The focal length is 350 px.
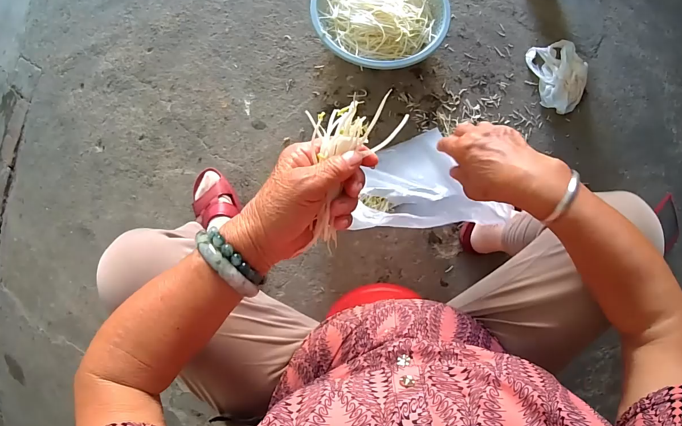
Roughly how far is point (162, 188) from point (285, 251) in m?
0.635

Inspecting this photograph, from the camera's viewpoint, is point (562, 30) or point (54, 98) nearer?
point (562, 30)

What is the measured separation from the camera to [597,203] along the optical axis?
0.251 m

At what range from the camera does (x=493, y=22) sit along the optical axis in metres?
0.714

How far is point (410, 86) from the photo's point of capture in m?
0.726

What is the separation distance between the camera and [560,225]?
0.891 ft

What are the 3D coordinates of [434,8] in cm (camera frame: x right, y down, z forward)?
(20.9, -44.5, 65.3)

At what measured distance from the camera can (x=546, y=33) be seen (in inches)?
27.99

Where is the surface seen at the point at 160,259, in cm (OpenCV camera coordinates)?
(-17.6, 4.7, 31.0)

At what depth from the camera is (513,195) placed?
294 mm

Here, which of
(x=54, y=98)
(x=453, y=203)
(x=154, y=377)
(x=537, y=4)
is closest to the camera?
(x=154, y=377)

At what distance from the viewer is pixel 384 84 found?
0.727 m

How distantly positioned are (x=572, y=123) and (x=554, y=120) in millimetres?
58

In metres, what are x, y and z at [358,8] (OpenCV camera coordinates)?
(0.039, -0.418, 0.630)

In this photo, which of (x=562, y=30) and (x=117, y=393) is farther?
(x=562, y=30)

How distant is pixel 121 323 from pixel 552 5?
1.111m

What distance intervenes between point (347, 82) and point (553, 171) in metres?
0.557

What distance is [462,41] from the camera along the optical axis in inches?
28.19

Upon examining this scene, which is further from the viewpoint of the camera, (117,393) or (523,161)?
(523,161)

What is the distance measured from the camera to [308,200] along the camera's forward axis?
26.3 centimetres

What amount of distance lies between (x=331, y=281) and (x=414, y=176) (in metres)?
0.287

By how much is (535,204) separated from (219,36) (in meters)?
0.807

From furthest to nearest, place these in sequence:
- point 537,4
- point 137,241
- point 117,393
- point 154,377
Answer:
point 537,4 > point 137,241 > point 154,377 > point 117,393
